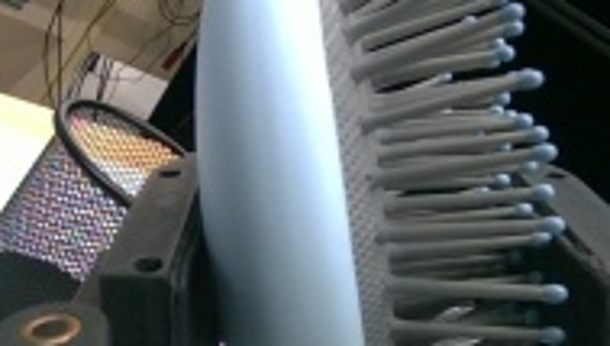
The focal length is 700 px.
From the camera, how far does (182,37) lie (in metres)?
1.83

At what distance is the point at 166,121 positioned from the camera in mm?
1560

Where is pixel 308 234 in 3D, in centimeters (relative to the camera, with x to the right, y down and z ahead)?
(0.0, 0.7, 7.7)

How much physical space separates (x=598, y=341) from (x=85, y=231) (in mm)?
219

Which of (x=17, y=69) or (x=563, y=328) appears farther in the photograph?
(x=17, y=69)

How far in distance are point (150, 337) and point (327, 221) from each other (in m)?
0.02

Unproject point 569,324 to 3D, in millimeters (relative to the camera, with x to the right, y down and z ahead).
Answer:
(30, 17, 81)

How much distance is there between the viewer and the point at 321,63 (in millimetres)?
83

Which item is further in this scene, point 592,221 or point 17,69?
point 17,69

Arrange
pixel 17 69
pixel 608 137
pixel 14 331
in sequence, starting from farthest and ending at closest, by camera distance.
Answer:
pixel 17 69 → pixel 608 137 → pixel 14 331

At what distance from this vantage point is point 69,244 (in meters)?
0.27

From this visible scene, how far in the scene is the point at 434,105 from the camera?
93 millimetres

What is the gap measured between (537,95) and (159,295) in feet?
4.47

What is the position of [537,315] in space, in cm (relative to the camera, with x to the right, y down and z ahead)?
(2.8, 1.7, 8.5)

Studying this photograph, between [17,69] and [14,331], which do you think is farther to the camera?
[17,69]

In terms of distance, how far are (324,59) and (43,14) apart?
164.7 cm

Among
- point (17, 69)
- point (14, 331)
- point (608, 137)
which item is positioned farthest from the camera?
point (17, 69)

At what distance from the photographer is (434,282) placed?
85mm

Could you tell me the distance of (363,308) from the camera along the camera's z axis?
0.08 m

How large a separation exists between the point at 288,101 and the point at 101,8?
5.495ft

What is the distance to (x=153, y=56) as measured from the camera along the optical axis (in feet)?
5.96

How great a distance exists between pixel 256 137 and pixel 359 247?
0.056ft

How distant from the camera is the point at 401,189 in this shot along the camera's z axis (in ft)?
0.29
